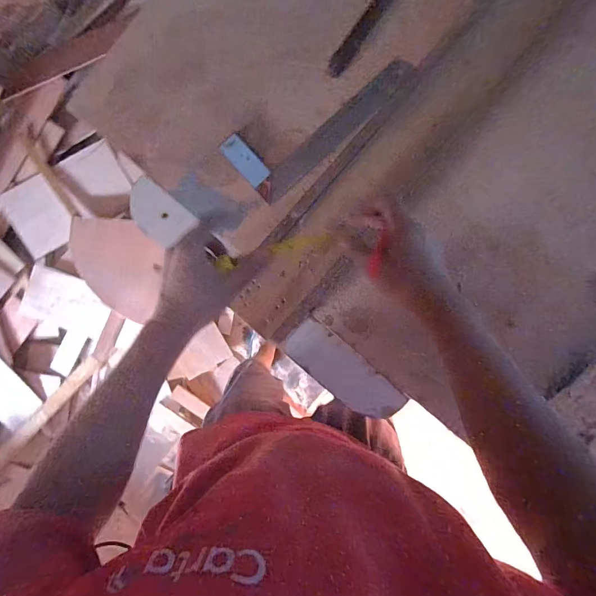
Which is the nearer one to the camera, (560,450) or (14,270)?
(560,450)

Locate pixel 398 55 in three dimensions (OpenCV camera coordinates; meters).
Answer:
(0.156, -0.383, 0.573)

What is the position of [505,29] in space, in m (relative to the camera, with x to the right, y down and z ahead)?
(0.301, -0.396, 0.543)

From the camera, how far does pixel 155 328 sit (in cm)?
38.5

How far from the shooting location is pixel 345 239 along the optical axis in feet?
1.896

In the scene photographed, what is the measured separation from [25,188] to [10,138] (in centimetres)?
17.1

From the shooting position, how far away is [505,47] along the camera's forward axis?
0.545 meters

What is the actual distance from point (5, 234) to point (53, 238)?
0.157m

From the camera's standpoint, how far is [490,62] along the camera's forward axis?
1.809 feet

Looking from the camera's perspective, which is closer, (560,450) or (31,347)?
(560,450)

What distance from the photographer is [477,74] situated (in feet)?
1.824

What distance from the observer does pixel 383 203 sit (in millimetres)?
573

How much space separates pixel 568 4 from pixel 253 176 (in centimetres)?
50.4

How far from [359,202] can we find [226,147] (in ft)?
0.735

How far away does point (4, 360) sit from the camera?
50.35 inches

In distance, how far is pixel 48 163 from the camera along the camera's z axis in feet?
3.969

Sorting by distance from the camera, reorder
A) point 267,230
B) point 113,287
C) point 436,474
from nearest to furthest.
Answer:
1. point 267,230
2. point 436,474
3. point 113,287

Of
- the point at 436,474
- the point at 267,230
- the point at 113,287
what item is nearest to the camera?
the point at 267,230

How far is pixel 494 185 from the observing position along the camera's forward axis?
57.7 cm

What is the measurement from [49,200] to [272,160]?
3.577ft

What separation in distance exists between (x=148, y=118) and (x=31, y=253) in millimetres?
1019

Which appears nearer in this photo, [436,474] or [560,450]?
[560,450]

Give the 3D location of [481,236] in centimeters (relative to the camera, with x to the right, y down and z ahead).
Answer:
(27.4, -9.5, 57.7)
